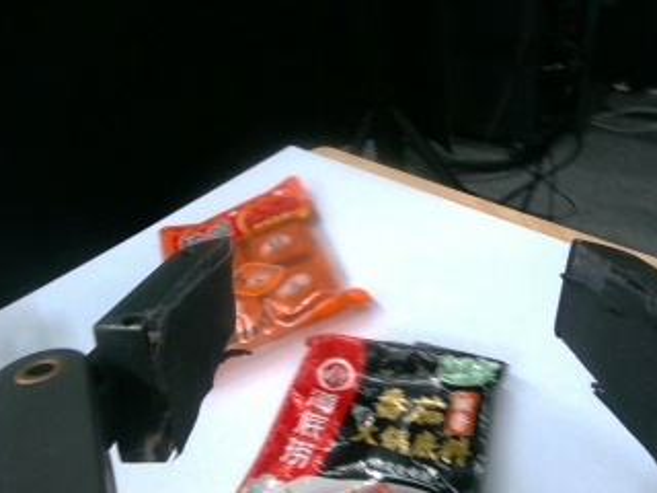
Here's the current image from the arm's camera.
delta depth the spot at pixel column 282, row 64 vs the spot at pixel column 604, row 344?
A. 1.32m B. 0.53m C. 0.34m D. 0.84m

A.

What's the camera depth reading for the spot at pixel column 216, row 66?
A. 1.26m B. 2.54m

A.

The spot at pixel column 173, row 46 is less than 2m from camera, true?
A. No B. Yes

B.

how far is the spot at pixel column 604, row 344 from the spot at pixel column 124, row 282 in real life
A. 0.53m B. 1.07m C. 0.76m

A.

Compute the norm of the vector from the spot at pixel column 173, row 46 to the spot at pixel column 122, row 420.
A. 1.27m B. 0.76m

A.

